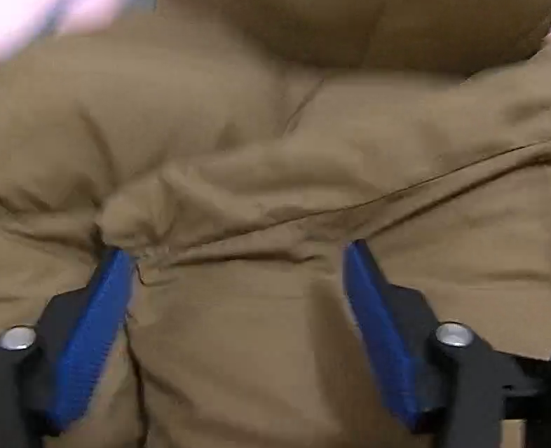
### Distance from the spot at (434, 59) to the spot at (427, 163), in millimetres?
93 mm

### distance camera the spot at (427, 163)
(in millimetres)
140 mm

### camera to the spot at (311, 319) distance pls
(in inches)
5.0 in

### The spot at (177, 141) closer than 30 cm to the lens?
yes

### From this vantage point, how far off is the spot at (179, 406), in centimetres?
10.9 cm

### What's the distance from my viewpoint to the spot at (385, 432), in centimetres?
10.8 cm

